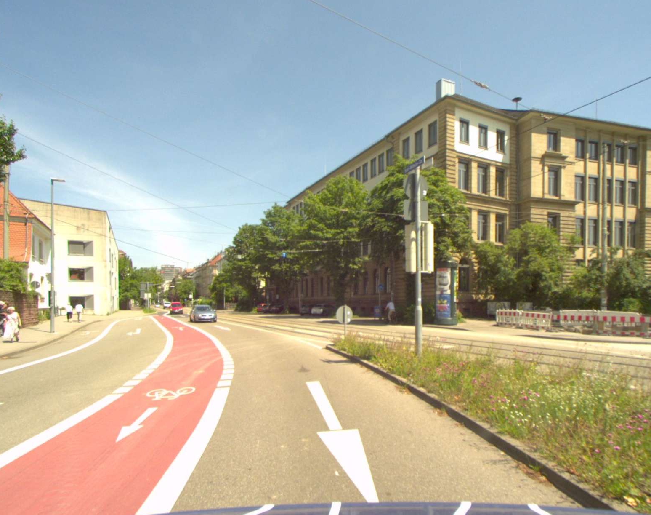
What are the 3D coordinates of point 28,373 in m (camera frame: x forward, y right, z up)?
(10.11, -7.88, -3.13)

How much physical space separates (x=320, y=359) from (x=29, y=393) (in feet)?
22.0

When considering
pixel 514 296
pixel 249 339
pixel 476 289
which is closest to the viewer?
pixel 249 339

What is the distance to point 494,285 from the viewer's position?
3229cm

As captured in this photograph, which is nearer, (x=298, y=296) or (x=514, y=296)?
(x=514, y=296)

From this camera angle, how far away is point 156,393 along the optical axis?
286 inches

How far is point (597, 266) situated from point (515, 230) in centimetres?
786

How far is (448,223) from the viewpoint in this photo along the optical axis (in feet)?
87.3

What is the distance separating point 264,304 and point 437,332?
46.6 meters

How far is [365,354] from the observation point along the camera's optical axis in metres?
9.49

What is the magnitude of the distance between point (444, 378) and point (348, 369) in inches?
132

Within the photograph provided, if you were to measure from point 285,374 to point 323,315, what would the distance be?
35.9 metres

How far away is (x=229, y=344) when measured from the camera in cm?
1571

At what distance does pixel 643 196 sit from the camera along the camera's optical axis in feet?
134

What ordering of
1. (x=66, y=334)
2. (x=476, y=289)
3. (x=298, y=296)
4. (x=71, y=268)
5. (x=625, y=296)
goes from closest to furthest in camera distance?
(x=66, y=334), (x=625, y=296), (x=476, y=289), (x=71, y=268), (x=298, y=296)

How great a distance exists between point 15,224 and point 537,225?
3889 centimetres

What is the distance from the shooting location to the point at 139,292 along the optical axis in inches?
3171

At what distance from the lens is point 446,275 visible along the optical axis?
86.2 feet

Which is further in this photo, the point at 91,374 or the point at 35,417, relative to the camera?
the point at 91,374

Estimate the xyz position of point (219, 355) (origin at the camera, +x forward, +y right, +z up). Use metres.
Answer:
(12.48, -3.51, -3.28)

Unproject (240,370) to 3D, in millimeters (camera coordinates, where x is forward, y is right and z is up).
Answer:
(9529, -2159, -2908)

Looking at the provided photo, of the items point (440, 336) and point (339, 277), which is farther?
point (339, 277)

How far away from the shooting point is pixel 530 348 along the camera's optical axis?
13.4 metres
